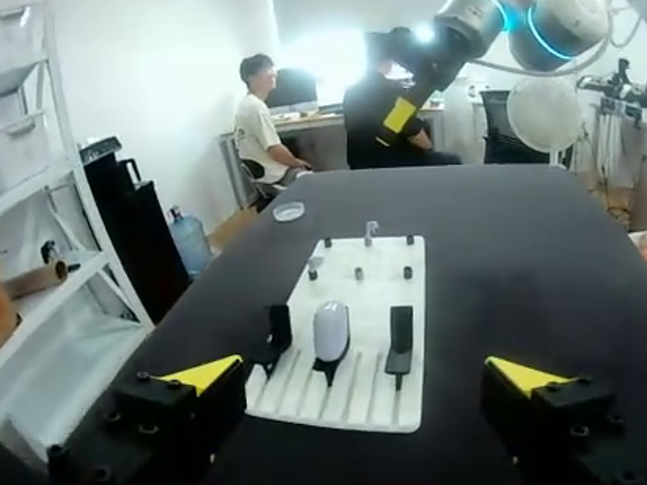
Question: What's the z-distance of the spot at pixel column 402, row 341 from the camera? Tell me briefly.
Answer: Depth: 0.273 m.

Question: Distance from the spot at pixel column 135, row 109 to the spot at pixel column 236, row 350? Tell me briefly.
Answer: Just about 2.057 m.

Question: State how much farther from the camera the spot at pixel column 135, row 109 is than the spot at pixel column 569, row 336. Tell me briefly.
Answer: Around 1.514 m, I think.

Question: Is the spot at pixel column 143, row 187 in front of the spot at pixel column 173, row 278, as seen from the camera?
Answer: yep

